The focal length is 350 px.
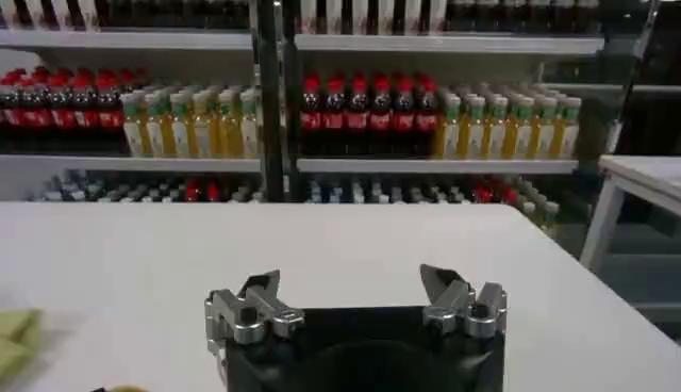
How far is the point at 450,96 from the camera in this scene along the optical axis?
108.1 centimetres

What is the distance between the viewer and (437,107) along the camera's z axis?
1.102m

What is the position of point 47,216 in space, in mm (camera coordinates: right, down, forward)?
(-481, 22, 564)

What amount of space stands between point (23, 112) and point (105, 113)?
0.244 metres

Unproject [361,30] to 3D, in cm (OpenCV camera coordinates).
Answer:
(4.8, -50.2, 102.3)

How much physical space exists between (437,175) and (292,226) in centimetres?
90.9

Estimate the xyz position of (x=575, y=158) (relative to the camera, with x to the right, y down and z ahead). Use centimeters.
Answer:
(73.8, -14.3, 111.9)

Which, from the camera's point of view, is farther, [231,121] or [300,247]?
[231,121]

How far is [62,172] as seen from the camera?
131.4cm

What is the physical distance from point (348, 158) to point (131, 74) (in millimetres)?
806

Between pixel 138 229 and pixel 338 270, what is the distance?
32.0 cm

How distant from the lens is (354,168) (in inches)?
43.85

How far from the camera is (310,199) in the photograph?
4.065 feet

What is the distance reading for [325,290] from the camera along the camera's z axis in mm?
405

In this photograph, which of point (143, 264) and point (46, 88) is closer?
point (143, 264)

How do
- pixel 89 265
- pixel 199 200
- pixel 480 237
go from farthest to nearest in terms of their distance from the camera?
pixel 199 200, pixel 480 237, pixel 89 265

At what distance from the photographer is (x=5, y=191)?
1.233 metres

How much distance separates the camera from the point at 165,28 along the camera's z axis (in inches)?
40.50

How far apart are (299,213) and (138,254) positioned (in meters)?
0.242

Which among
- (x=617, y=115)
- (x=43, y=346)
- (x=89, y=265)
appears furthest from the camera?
(x=617, y=115)

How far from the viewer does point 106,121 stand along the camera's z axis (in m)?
1.079

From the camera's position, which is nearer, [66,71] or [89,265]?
[89,265]

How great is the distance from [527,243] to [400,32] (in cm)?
76.3
